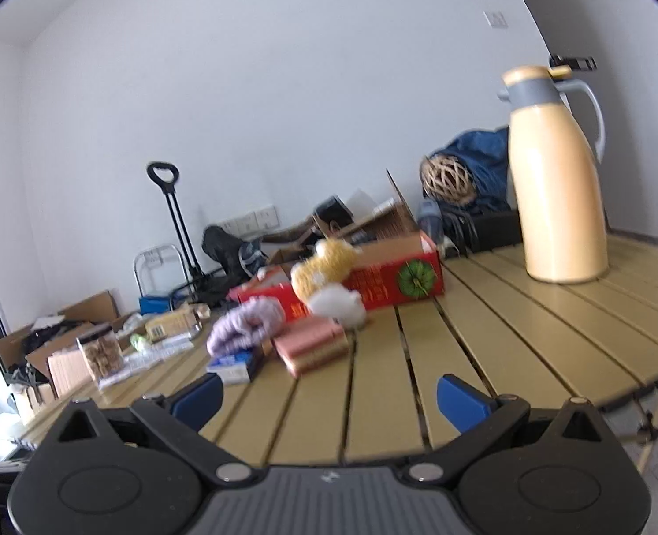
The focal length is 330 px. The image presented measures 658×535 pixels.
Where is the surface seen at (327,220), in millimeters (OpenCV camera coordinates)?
(-5, -162, 1119)

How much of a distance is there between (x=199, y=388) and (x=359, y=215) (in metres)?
1.08

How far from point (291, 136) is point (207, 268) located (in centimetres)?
65.2

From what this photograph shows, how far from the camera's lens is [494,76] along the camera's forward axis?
109.8 centimetres

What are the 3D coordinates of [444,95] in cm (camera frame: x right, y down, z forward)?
(46.1, -71.1, 114.6)

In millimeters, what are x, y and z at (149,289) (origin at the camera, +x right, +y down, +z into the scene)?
(-873, 93, 1423)

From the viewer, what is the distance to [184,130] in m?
1.28

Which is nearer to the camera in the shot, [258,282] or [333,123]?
[258,282]

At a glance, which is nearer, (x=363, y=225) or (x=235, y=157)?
(x=363, y=225)

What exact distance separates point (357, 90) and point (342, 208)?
0.52 meters

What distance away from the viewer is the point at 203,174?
51.52 inches

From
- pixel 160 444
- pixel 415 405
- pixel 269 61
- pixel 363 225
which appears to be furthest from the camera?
pixel 269 61

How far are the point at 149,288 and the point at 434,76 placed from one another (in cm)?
159.8

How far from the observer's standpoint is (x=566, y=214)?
1.165 feet

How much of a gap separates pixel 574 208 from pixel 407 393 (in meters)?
0.34

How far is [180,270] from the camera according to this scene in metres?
1.39

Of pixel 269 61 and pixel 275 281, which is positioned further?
pixel 269 61

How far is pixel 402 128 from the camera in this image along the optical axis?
1.19 metres

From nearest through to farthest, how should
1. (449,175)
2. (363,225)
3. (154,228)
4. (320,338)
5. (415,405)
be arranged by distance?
(415,405) → (320,338) → (363,225) → (449,175) → (154,228)

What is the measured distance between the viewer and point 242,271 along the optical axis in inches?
47.48

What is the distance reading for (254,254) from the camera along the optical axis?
119.7cm

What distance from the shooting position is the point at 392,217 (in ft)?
2.85

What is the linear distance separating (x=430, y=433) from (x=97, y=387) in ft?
1.90
